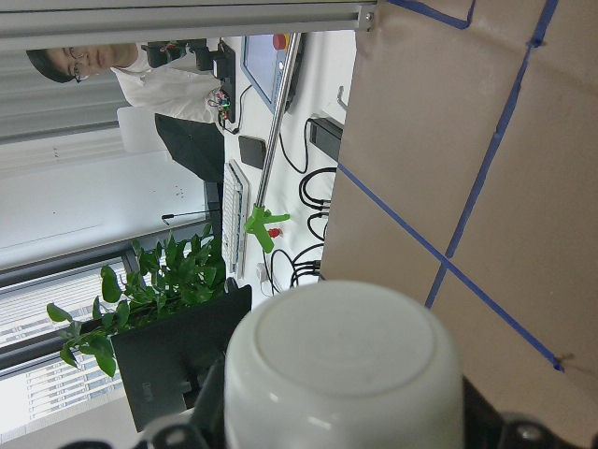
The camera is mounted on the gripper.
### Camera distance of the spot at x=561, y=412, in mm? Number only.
432

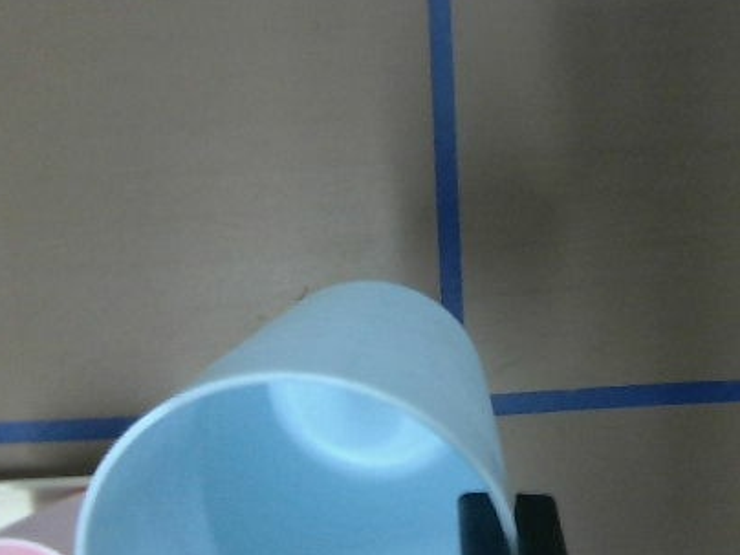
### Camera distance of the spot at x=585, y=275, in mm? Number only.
376

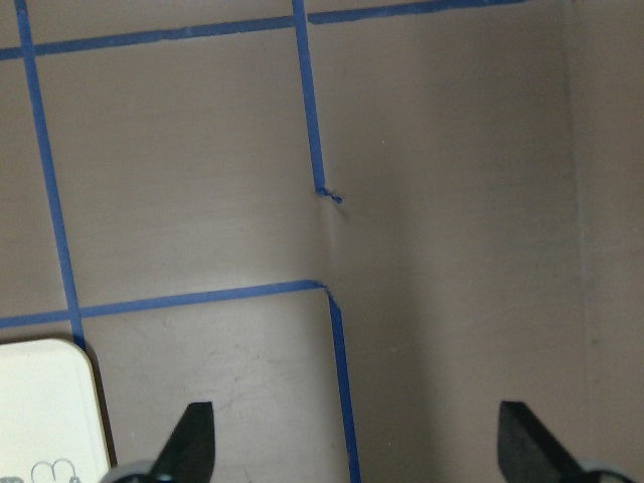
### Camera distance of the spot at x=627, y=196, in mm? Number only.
440

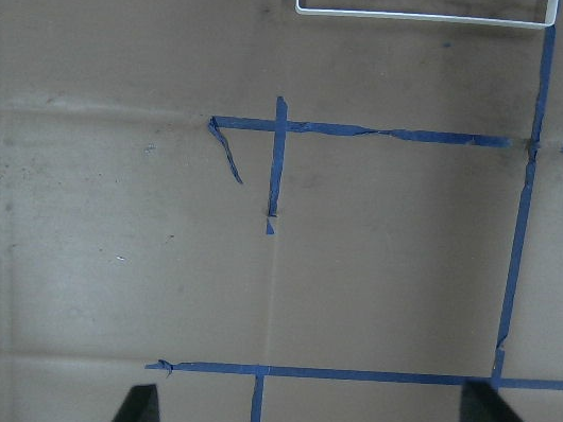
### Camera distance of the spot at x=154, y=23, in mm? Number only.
433

